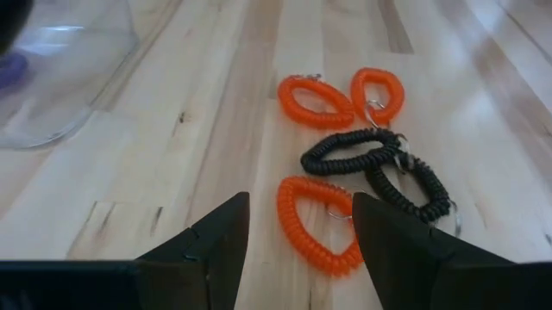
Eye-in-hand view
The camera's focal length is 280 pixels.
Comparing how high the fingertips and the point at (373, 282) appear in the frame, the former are higher.
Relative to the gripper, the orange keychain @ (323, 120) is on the right.
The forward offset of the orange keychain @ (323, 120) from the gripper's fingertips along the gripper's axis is 10.0 cm.
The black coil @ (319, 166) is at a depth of 16.9 cm.
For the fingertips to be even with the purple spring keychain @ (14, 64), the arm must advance 13.3 cm.
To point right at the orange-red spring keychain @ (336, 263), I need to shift 1.9 cm right and 4.0 cm down.
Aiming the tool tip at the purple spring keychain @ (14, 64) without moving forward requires 21.8 cm left and 5.0 cm up.
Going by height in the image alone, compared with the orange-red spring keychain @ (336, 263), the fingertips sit higher.
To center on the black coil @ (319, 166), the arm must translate right.
